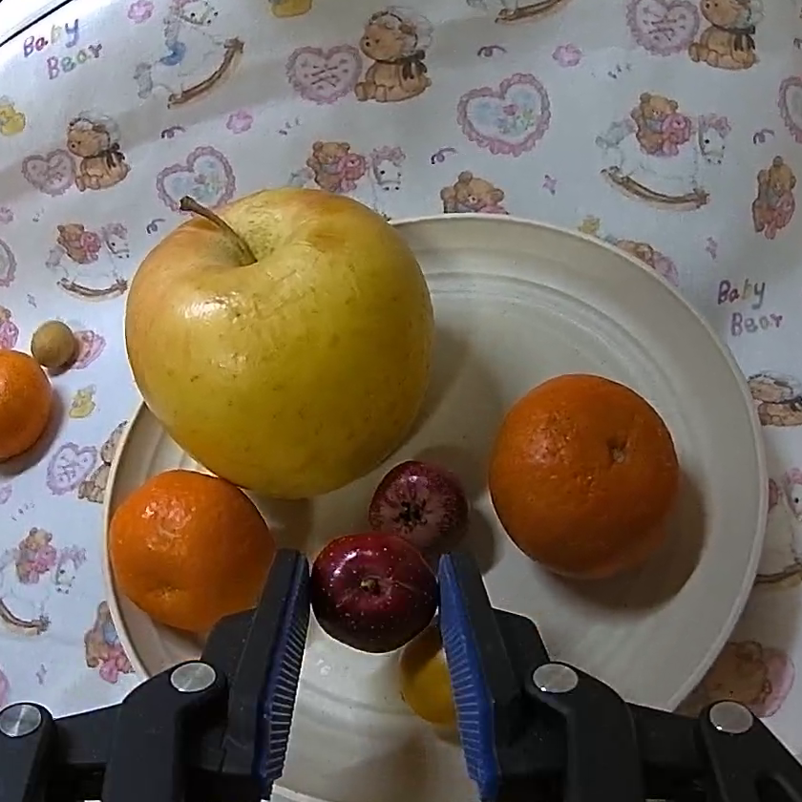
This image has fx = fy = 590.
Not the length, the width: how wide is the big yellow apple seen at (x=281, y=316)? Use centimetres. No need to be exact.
8 centimetres.
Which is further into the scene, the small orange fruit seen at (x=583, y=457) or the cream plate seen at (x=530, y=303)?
The cream plate.
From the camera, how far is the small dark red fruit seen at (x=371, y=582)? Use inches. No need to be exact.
4 inches.
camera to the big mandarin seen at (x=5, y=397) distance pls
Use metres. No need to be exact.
0.22 metres.
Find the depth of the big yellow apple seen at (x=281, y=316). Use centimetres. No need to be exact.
13 centimetres.
